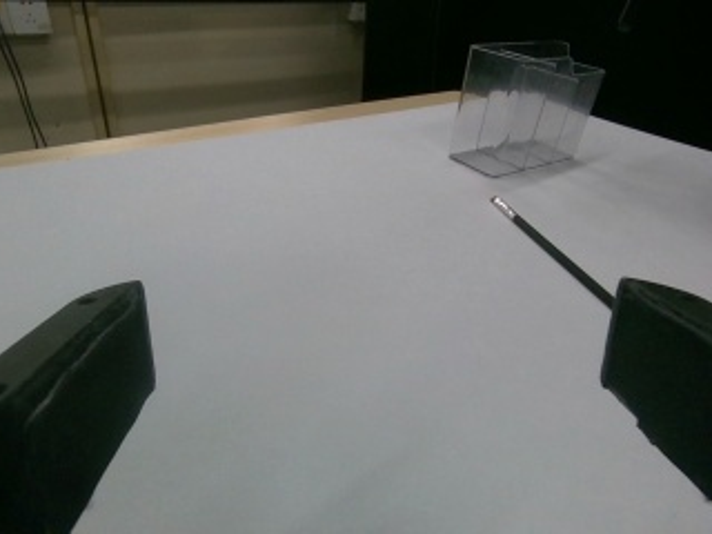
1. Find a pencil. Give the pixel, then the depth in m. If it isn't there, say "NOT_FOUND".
(555, 252), 0.33 m
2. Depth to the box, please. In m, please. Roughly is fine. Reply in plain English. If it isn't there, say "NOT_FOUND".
The box lies at roughly 0.41 m from the camera.
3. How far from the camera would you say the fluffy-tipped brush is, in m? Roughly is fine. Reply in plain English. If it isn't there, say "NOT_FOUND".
NOT_FOUND
